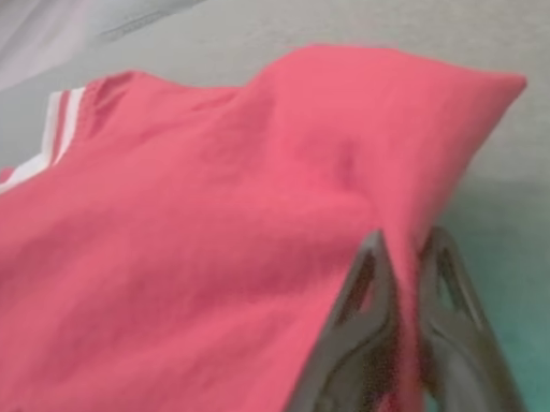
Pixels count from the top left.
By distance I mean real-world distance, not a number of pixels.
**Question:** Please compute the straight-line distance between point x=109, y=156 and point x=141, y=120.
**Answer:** 2.9cm

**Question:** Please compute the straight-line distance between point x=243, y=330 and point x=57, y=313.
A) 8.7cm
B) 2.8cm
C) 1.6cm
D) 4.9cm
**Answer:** D

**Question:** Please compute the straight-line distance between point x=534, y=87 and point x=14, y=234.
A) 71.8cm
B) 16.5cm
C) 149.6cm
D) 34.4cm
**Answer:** B

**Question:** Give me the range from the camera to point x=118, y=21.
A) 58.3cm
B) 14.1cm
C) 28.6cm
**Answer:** A

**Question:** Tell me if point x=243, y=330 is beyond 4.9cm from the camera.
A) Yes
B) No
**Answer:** A

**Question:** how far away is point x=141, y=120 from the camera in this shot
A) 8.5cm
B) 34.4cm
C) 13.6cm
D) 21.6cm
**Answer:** D

